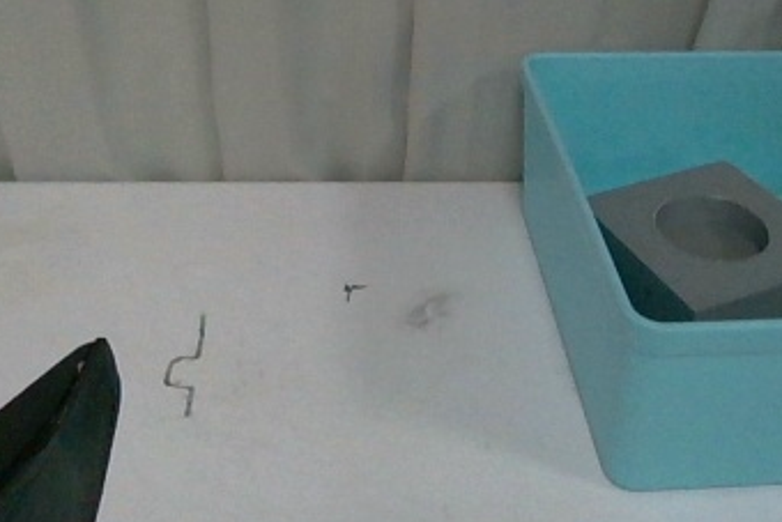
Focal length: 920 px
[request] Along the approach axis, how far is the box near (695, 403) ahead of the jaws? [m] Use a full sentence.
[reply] Along the tool axis, the box near (695, 403) sits beyond the tool tip by 0.189 m.
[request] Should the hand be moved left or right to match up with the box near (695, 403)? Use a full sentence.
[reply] Relative to the gripper, the box near (695, 403) is on the right.
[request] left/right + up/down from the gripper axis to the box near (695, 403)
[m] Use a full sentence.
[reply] Aligning the claw with the box near (695, 403) in gripper coordinates takes 0.113 m right and 0.197 m down.
